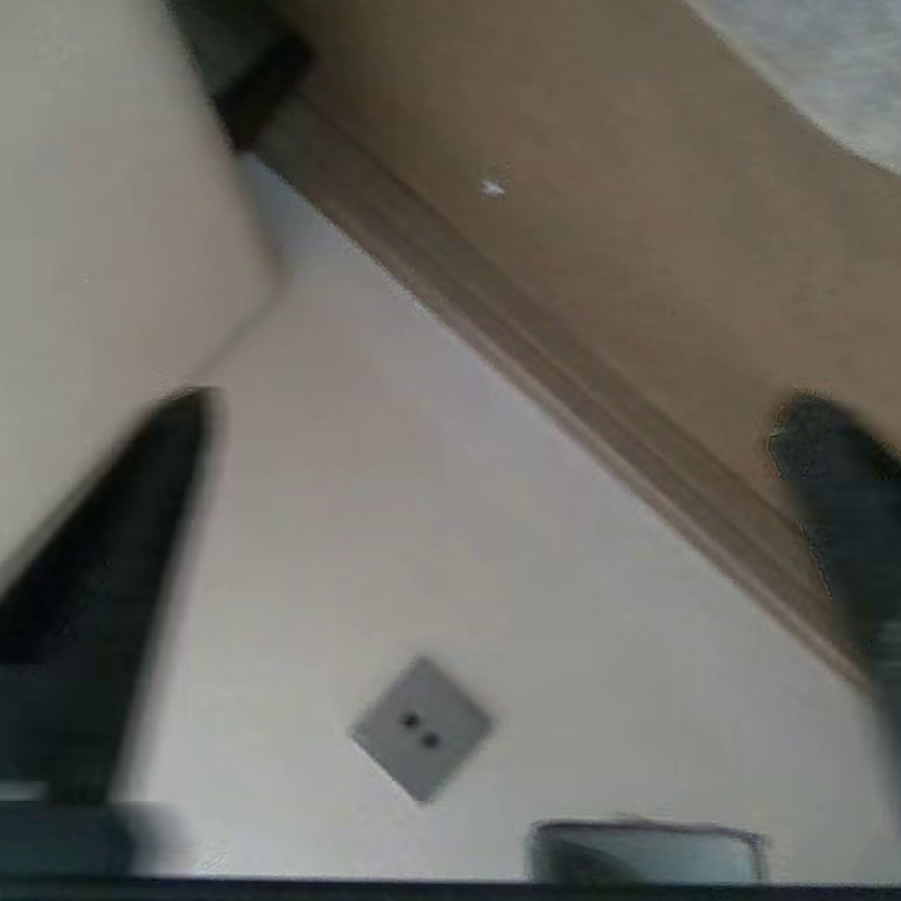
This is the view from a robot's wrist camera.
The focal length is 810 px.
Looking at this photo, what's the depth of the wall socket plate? Around 26.7 inches.
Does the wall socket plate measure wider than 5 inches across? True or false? False.
